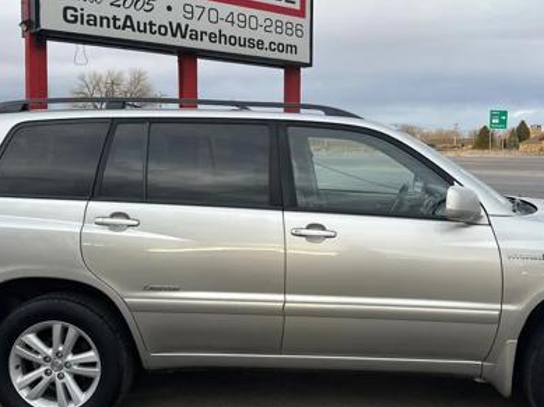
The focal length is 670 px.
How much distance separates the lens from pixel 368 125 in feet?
12.2

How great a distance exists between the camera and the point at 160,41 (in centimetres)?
962

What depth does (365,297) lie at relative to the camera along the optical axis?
135 inches

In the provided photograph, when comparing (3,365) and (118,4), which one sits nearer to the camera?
(3,365)

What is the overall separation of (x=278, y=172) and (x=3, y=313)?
1.75 m

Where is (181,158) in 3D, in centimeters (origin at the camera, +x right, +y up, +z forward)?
(-50, 25, 374)

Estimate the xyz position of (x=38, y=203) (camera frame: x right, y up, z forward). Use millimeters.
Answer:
(-1242, 0, 3694)

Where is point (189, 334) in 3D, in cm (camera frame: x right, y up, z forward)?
(-44, -70, 362)

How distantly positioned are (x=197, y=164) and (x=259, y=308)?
854 mm

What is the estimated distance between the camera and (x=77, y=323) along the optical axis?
143 inches

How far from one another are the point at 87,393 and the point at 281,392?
118 centimetres

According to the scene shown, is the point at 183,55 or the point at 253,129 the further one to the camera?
the point at 183,55

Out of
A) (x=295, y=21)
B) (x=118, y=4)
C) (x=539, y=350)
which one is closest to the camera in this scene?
(x=539, y=350)

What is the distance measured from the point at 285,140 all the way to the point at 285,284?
797 mm

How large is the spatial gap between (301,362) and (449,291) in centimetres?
89

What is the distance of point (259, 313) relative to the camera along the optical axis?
3.52m

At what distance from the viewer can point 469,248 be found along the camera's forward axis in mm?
3380

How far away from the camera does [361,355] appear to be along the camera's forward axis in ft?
11.6

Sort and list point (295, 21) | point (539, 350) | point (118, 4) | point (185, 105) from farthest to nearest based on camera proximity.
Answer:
point (295, 21)
point (118, 4)
point (185, 105)
point (539, 350)

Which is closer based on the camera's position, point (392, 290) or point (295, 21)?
point (392, 290)

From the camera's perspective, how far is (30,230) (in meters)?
3.64

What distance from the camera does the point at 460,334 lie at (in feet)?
11.2

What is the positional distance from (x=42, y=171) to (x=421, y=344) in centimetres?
226
